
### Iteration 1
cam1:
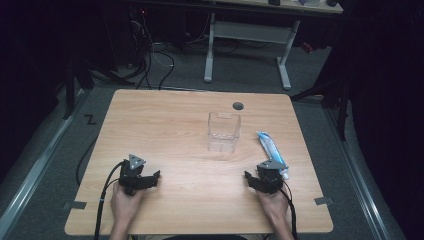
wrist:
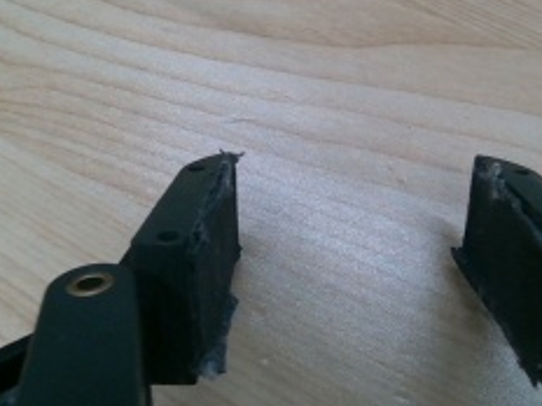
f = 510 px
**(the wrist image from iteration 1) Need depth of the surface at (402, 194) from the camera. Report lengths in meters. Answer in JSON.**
{"answer_m": 0.114}

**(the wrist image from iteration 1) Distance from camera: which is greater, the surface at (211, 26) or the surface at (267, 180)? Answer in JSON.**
{"answer": "surface at (211, 26)"}


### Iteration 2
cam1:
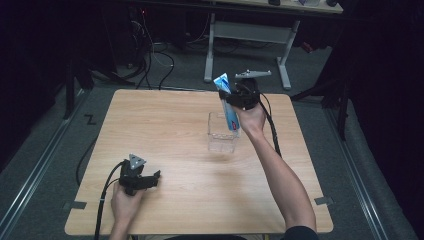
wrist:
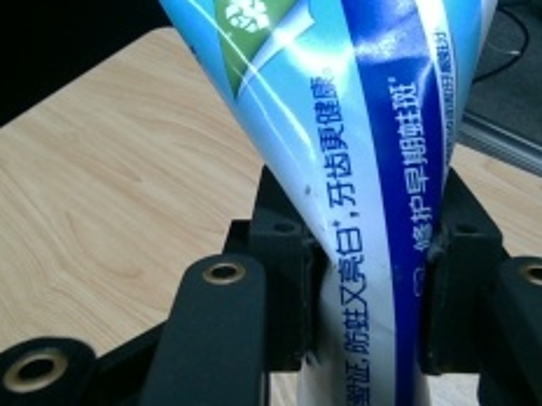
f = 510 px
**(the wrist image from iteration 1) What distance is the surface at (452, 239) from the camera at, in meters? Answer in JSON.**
{"answer_m": 0.108}

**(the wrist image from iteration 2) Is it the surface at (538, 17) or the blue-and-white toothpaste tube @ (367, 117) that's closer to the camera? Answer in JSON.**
{"answer": "blue-and-white toothpaste tube @ (367, 117)"}

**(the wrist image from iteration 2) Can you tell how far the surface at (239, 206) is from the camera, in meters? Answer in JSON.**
{"answer_m": 0.398}

